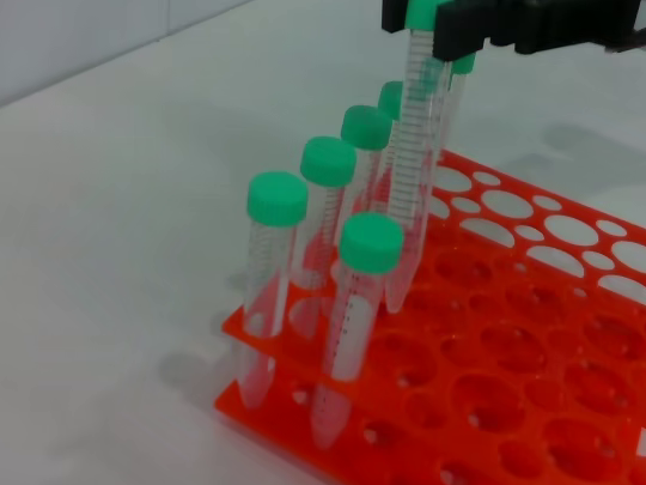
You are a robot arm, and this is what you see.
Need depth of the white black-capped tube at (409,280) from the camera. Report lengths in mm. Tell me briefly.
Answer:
I don't see the white black-capped tube anywhere in the frame.
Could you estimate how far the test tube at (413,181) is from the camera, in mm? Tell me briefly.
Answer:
The test tube at (413,181) is at a depth of 268 mm.
